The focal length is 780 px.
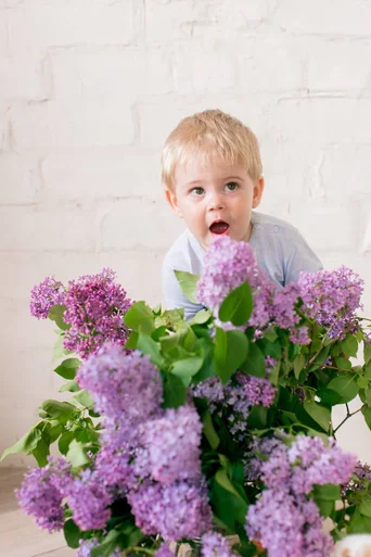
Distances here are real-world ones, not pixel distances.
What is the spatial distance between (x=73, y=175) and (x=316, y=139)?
48 cm

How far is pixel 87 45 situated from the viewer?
1513 millimetres

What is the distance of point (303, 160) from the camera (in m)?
1.51

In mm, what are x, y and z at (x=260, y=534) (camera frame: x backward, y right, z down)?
(-561, 54, 184)

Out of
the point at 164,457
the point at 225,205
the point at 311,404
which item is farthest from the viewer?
the point at 225,205

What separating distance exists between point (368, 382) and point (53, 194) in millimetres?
944

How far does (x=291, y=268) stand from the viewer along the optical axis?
1.20 metres

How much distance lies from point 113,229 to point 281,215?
13.2 inches

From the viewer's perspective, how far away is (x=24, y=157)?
61.1 inches

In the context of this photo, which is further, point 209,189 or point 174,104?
point 174,104

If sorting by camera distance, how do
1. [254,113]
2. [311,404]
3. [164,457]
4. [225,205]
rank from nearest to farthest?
[164,457] → [311,404] → [225,205] → [254,113]

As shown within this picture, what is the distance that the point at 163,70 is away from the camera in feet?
4.93

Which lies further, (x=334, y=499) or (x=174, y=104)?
(x=174, y=104)

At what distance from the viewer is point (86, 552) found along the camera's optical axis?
0.63 metres

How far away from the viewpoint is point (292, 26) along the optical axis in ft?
4.83

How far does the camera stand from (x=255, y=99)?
1496mm

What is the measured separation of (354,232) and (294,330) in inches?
36.3

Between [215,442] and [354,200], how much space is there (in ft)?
3.24

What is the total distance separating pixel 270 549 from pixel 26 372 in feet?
3.80

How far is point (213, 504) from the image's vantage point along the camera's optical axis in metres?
0.60

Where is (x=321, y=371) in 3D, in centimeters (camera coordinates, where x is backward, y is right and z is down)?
(-76, 13, 9)

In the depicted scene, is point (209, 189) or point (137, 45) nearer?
point (209, 189)

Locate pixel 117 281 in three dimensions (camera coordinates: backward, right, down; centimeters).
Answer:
(-157, -14, 1)
